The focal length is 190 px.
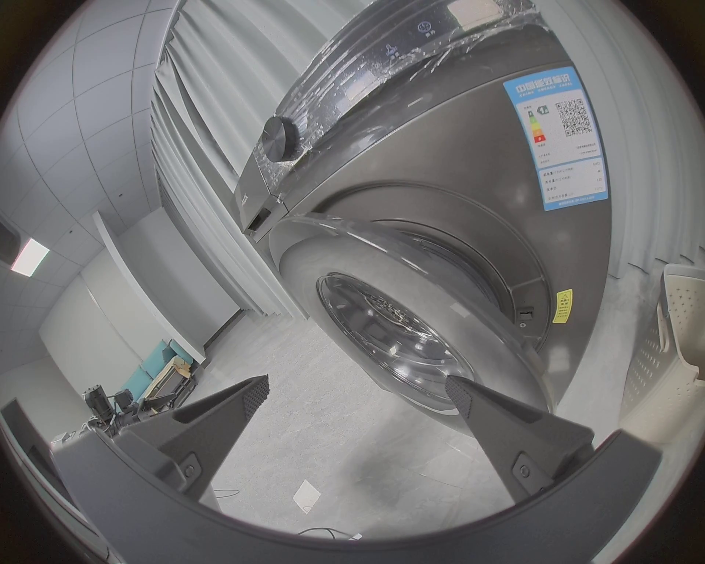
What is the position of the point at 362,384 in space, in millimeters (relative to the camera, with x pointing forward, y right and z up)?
(813, 46, -476)

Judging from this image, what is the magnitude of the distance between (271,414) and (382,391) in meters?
0.718

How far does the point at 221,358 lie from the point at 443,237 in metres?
2.912

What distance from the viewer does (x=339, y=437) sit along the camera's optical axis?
2.072 feet

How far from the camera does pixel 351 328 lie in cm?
43.4

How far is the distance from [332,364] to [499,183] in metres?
1.107

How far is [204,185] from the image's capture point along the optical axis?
3.345ft

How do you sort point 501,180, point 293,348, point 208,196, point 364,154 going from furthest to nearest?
point 293,348 → point 208,196 → point 364,154 → point 501,180

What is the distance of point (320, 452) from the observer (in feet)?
1.987

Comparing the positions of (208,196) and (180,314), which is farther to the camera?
(180,314)

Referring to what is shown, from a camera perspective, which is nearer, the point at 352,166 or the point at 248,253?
the point at 352,166

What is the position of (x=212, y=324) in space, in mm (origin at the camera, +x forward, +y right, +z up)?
(2879, -2492, -761)

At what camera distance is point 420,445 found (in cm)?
46.9

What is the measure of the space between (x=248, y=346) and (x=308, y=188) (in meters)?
2.338

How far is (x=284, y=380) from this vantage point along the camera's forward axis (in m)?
1.148

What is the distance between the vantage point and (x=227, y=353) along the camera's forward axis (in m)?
2.209

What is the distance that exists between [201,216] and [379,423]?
6.406 feet

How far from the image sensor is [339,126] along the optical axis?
160 mm

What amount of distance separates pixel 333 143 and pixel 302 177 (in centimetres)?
6.9

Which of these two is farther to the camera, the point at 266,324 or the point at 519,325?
the point at 266,324

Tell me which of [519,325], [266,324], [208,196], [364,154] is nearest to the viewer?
[364,154]

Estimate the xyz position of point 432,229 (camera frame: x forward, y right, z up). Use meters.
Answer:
(0.202, 0.089, 0.059)

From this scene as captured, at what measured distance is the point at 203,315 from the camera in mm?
2811
